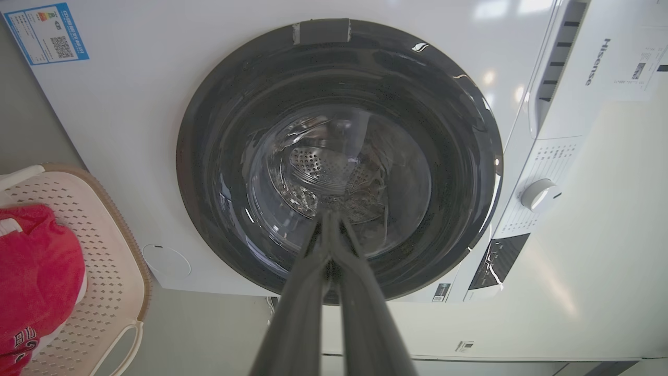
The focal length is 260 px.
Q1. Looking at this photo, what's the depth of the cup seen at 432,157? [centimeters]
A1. I can't tell, because I don't see any cup.

Q2. At what distance from the camera does the spot at pixel 543,90 appear? [centimeters]
A2. approximately 30.3 cm

Q3. distance from camera to the spot at pixel 413,57? [centimeters]
A3. approximately 27.7 cm

